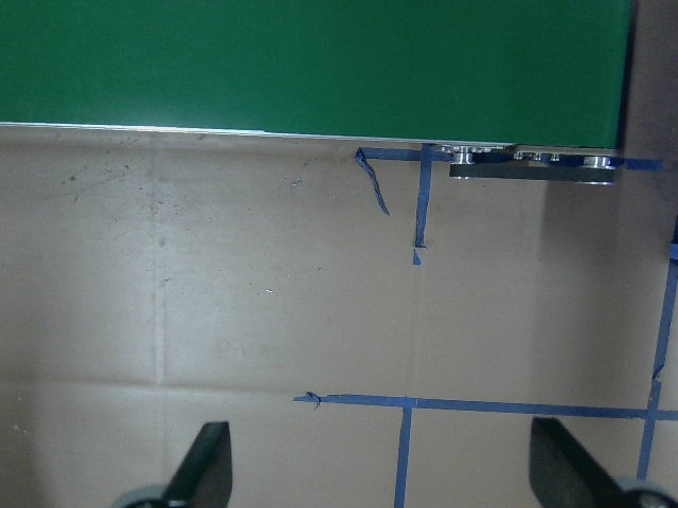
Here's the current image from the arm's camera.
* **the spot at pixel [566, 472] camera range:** 0.121 meters.
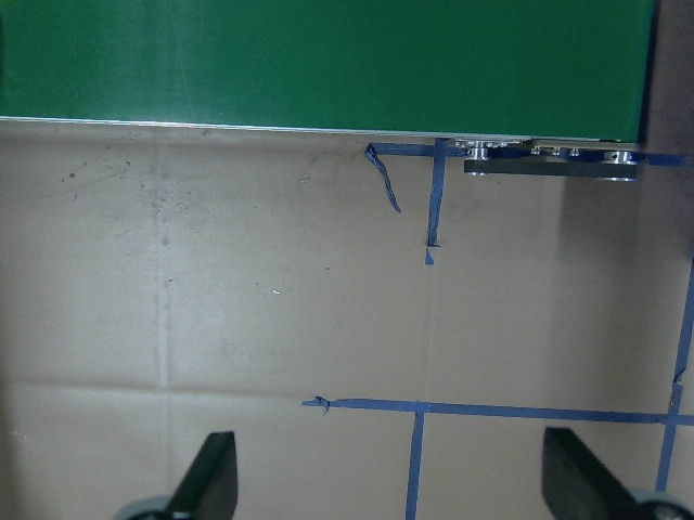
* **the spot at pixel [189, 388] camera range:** 0.484 meters.
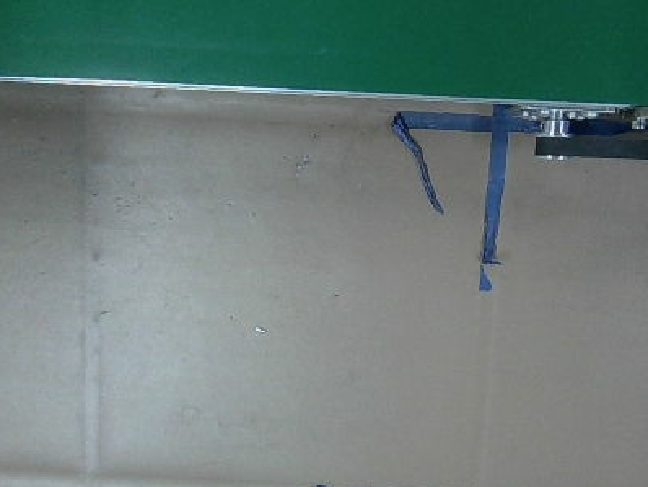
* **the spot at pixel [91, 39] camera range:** 0.396 meters.
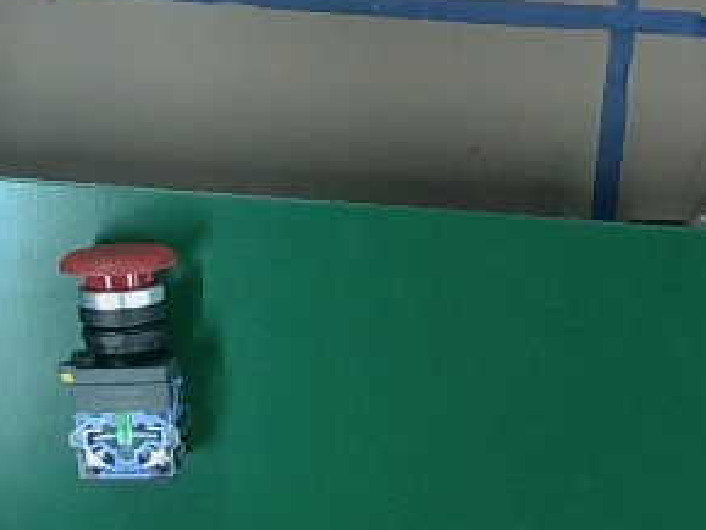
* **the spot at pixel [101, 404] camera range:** 0.381 meters.
